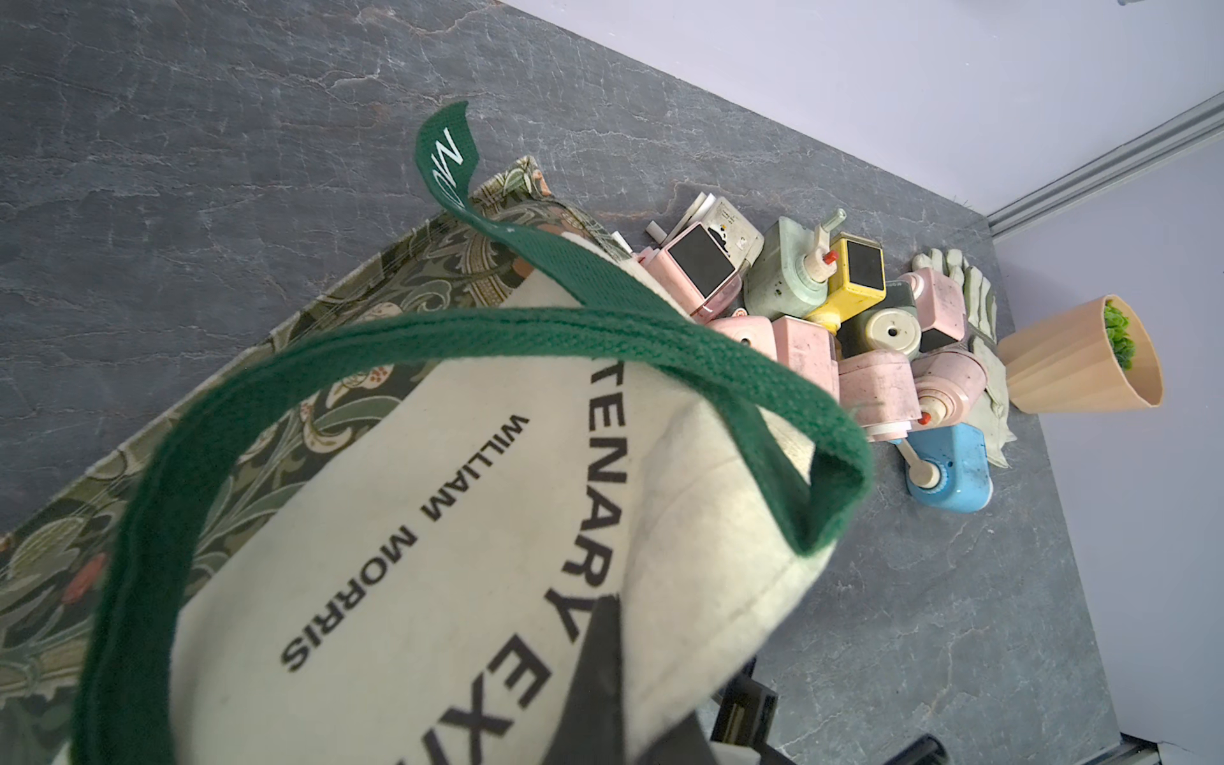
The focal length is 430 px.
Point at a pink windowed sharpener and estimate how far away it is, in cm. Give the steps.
Location: (877, 378)
Opposite edges: (867, 352), (887, 439)
Size in the image = √((887 − 867)² + (439 − 352)²) = 89 px
True size ≈ 7.6 cm
Distance from the camera = focal length × true size ÷ size in the image = 430 × 7.6 ÷ 89 = 36.7 cm
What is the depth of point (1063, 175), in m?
0.66
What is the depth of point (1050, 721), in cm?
48.7
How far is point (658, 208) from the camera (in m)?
0.42
